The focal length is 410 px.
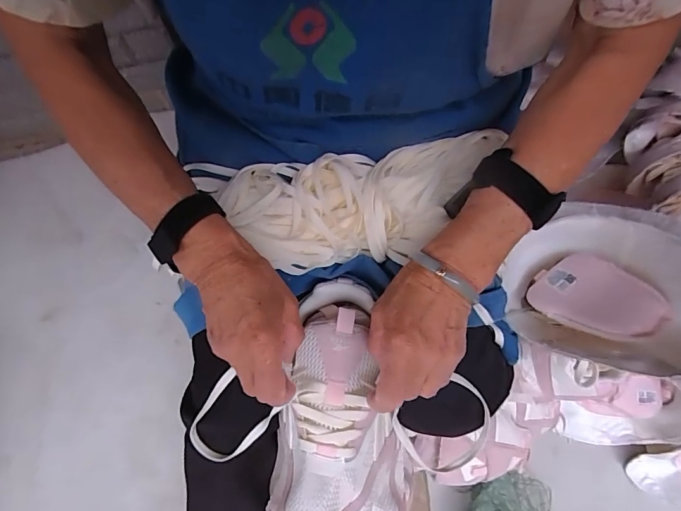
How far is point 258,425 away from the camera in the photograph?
374mm

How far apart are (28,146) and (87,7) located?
788 mm

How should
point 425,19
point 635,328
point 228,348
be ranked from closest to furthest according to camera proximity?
1. point 425,19
2. point 228,348
3. point 635,328

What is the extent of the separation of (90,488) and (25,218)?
540mm

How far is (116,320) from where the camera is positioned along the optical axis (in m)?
0.771

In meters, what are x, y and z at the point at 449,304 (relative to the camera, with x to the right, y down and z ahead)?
(0.083, 0.037, 0.310)

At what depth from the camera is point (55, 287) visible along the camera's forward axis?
792mm

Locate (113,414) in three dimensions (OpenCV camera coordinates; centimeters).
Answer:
(-40.5, 28.4, 72.6)

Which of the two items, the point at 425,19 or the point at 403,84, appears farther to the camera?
the point at 403,84

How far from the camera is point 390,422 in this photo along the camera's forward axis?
0.379 metres

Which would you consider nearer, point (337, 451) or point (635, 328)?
point (337, 451)

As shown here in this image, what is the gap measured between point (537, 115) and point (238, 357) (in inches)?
11.20

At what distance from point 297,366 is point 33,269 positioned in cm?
71.5

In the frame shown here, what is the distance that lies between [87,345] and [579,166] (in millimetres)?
823

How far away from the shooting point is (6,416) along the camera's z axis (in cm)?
71.1

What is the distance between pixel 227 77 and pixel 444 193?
0.708 ft

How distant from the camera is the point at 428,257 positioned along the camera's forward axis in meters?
0.318

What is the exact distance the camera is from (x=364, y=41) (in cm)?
28.1

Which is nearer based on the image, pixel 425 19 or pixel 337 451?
pixel 425 19

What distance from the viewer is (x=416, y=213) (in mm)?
380

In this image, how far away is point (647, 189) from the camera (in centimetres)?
65.2

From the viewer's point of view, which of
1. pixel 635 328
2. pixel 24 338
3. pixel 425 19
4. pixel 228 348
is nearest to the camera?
pixel 425 19

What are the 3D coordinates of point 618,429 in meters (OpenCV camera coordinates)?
(0.471, 0.295, 0.689)
